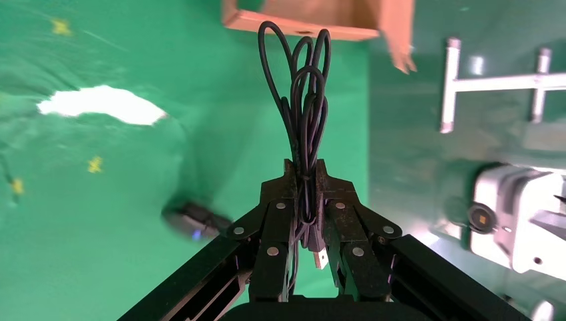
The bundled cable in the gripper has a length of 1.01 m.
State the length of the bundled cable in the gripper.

The bundled cable is 1.01 m long.

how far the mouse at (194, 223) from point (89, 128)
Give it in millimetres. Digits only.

141

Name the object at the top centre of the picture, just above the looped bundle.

an open orange-brown cardboard box

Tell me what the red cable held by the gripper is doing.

The cable held by the gripper is black, not red, and it is bundled into loops.

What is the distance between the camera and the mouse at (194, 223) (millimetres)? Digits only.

324

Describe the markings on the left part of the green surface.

small yellow stars and a white patch

